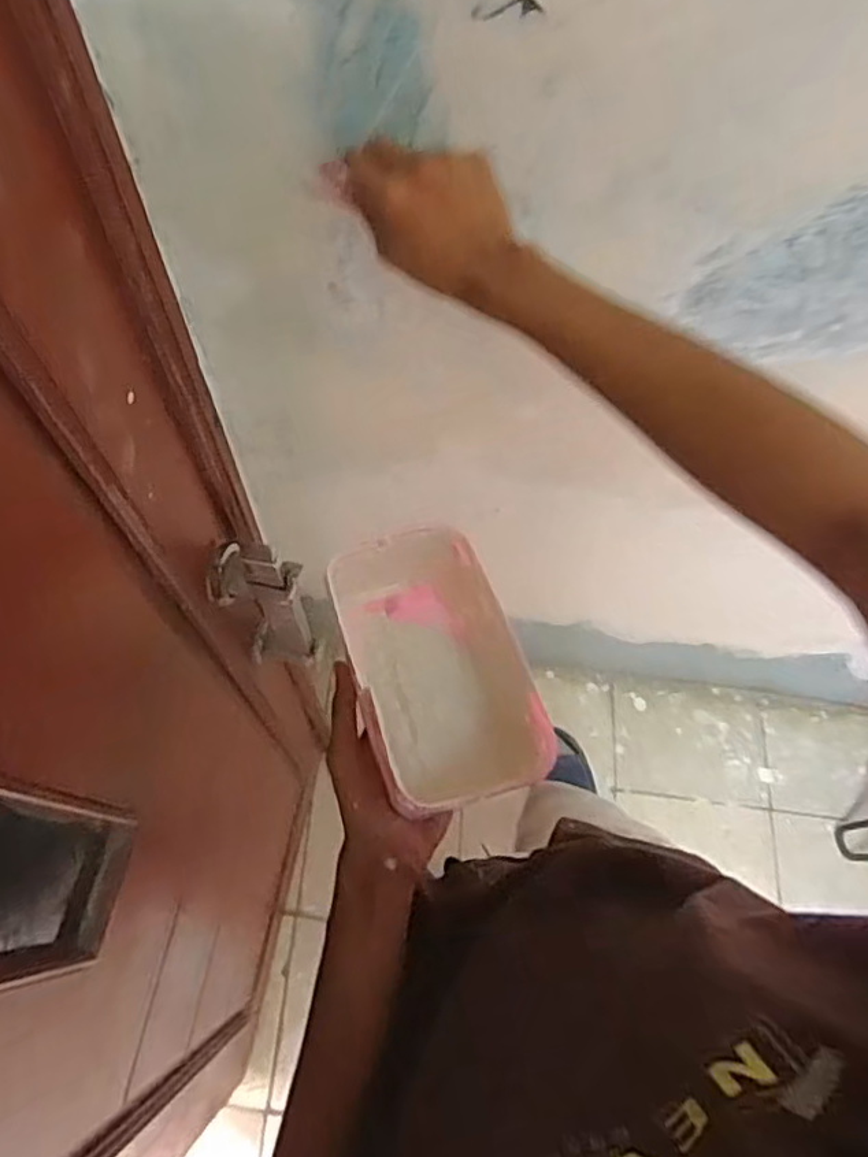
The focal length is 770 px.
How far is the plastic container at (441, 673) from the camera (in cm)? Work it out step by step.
Edge pixels: (378, 540), (485, 800)
Physical size ≈ 20.1 cm
Apparent size = √((485 − 378)² + (800 − 540)²) = 281 px
Distance from the camera = focal length × physical size ÷ apparent size = 770 × 20.1 ÷ 281 = 55.1 cm
